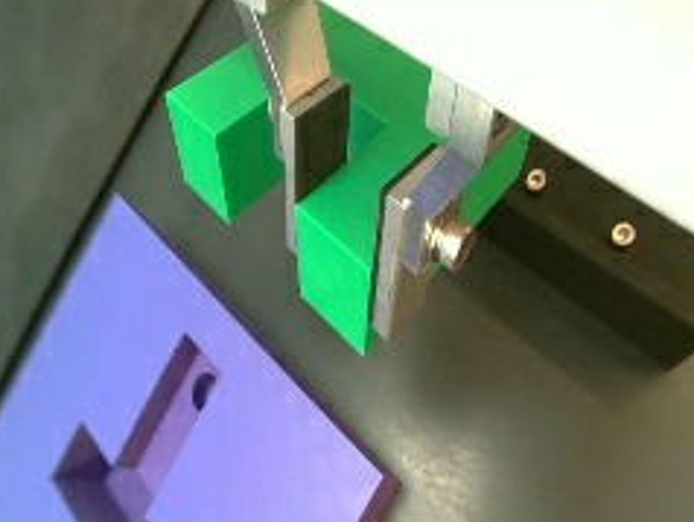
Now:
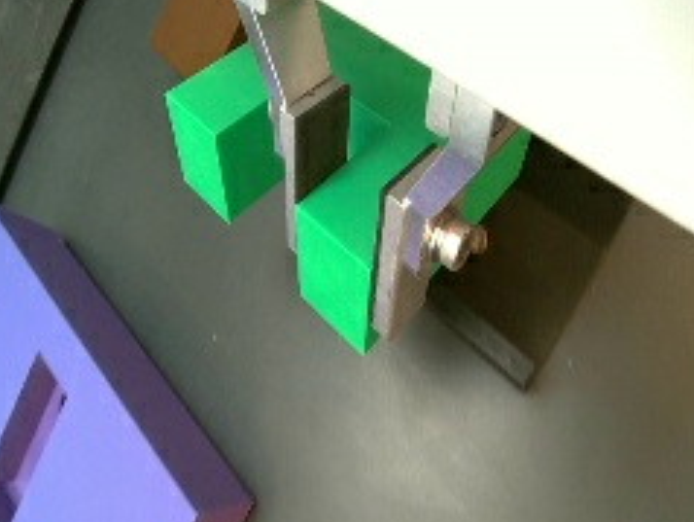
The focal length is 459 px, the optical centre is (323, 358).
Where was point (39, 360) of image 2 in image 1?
[184, 341]
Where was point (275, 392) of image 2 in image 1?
[418, 377]
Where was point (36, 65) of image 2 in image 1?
[147, 83]
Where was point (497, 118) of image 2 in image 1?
on the gripper
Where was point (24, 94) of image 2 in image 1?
[133, 109]
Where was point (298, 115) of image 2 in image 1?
moved
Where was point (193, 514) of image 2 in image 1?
[379, 475]
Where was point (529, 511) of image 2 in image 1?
[692, 472]
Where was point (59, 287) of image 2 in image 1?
[196, 275]
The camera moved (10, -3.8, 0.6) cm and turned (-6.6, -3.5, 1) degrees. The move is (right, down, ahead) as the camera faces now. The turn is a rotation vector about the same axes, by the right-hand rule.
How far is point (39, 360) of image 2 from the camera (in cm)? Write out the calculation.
Match in image 1: (184, 341)
Lens distortion: small
Corrected for the turn = (184, 341) rotated by (6.6, 3.5, -1) degrees = (212, 290)
Parallax in x = 212 − 39 = 173 px
Pixels from centre = 212 − 323 = -111 px
Depth = (focal length × move right − pixels from centre × move ahead) / parallax = (459 × 10 − (-111) × 0.6) / 173 = (4590 − (-66.6)) / 173 = 4656.6 / 173 = 26.9 cm
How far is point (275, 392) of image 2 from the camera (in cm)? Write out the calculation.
Match in image 1: (418, 377)
Lens distortion: small, but non-square pixels can throw off triangulation
Estimated depth ≈ 26.1 cm
